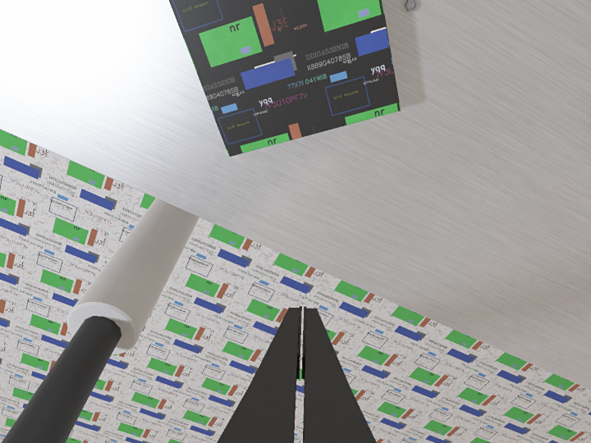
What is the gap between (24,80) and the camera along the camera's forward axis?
15.72 inches

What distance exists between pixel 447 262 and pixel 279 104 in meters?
0.268

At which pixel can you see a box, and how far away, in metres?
(288, 66), 0.345 metres

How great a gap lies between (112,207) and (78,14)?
3.923ft

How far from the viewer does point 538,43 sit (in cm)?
36.5

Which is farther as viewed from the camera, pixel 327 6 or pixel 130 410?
pixel 130 410

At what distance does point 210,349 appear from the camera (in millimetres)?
1793

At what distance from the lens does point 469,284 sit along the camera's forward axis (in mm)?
494

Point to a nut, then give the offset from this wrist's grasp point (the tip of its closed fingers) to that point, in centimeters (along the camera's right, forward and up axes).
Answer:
[414,7], offset (9.8, 21.7, 21.1)

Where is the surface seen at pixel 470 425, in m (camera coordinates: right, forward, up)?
(0.826, 1.965, -0.961)

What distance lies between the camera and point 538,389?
182.6cm

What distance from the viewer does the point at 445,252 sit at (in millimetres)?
474

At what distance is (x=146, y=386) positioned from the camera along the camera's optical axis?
1928 mm

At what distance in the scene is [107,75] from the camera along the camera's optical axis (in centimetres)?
39.4

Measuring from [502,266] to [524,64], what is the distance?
222mm

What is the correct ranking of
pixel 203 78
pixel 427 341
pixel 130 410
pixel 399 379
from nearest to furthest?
pixel 203 78 → pixel 427 341 → pixel 399 379 → pixel 130 410

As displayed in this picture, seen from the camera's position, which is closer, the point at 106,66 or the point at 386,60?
the point at 386,60

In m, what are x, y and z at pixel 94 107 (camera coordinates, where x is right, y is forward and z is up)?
(-0.197, 0.409, 0.112)

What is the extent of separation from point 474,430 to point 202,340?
1.352 metres
